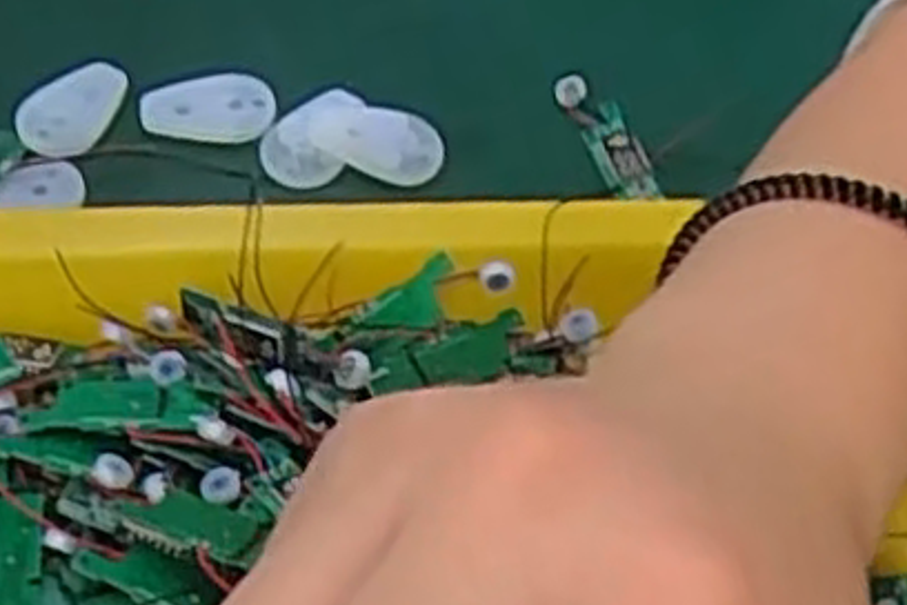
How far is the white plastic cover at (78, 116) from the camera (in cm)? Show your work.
Endpoints: (18, 140), (129, 82)
Actual size ≈ 3.4 cm
Size in pixels = √((129 - 18)² + (140 - 82)²) = 125 px
Focal length ≈ 1440 px
Depth = focal length · actual size / size in pixels = 1440 · 3.4 / 125 = 39.2 cm
